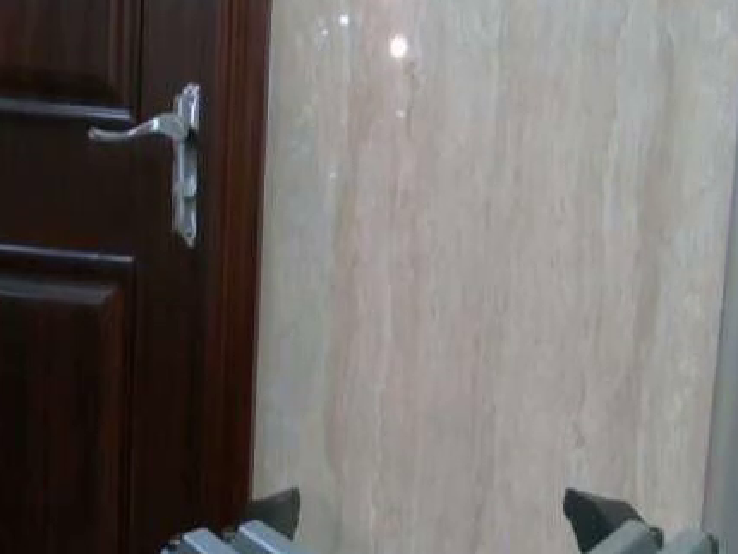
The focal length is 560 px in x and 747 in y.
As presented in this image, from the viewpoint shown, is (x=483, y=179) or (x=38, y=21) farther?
(x=38, y=21)

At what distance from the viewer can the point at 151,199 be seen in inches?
28.08

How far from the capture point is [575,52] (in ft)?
1.899

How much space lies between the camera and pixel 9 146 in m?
0.727

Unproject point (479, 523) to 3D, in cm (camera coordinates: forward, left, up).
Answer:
(58.8, -12.2, -20.3)

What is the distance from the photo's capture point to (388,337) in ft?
1.951

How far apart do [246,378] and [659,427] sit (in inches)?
17.61

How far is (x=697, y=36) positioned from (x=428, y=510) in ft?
1.556

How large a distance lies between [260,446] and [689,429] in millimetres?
468

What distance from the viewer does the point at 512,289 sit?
0.585 m

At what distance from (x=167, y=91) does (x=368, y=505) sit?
1.471 feet

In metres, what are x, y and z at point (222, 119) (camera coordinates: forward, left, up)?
(0.592, 0.149, 0.122)

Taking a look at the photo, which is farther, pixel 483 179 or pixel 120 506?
pixel 120 506

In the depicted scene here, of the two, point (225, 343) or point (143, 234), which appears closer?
point (225, 343)

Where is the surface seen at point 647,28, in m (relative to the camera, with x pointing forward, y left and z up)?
(0.573, -0.295, 0.196)

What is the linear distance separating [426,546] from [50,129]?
595 millimetres

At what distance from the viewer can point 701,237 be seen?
571 mm

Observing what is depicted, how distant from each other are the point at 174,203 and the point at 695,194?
1.977ft

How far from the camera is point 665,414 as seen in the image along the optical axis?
0.574 meters

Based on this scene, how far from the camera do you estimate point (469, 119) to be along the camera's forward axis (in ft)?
1.927

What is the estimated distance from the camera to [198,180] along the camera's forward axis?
69.4 centimetres
